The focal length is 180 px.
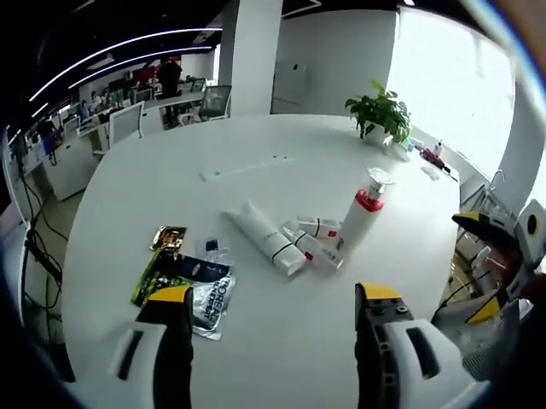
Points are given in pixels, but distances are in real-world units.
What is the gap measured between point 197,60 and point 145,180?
206.32 inches

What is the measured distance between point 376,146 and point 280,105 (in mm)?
3134

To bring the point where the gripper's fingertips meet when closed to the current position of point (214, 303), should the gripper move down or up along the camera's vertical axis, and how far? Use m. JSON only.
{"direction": "down", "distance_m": 0.089}

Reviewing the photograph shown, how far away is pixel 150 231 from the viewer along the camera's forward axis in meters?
0.295

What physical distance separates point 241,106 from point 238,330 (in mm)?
2969

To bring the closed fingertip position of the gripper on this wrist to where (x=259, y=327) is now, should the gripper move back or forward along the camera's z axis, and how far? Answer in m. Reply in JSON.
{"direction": "forward", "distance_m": 0.076}

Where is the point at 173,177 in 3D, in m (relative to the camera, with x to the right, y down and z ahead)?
(-0.285, -0.075, 0.439)

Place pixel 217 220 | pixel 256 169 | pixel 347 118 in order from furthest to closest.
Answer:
pixel 347 118
pixel 256 169
pixel 217 220

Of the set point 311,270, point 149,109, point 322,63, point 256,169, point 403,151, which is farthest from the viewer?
point 322,63

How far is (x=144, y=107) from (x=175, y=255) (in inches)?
96.25

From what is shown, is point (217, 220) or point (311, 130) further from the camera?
point (311, 130)

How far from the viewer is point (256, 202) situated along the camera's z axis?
0.393 meters

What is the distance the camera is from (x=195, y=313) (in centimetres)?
19.8

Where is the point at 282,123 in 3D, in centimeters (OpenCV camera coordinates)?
(3.6, -44.9, 92.2)

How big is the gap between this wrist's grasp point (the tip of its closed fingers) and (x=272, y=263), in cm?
16.4

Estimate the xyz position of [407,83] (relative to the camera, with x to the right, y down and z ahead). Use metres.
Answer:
(1.666, -1.532, 1.422)

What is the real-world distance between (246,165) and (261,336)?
0.436 meters

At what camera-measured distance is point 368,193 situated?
223 mm

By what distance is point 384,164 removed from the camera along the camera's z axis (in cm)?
66.1

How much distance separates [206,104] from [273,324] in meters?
2.197

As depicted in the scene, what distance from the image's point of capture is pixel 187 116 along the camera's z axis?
1786 millimetres

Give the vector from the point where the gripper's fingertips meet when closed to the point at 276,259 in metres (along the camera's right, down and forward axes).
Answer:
(0.004, 0.034, 0.142)

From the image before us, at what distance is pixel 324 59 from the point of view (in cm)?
219.4

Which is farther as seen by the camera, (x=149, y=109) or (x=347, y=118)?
(x=149, y=109)

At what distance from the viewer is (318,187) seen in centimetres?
46.2

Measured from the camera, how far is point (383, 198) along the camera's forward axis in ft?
1.522

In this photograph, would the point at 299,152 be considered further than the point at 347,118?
No
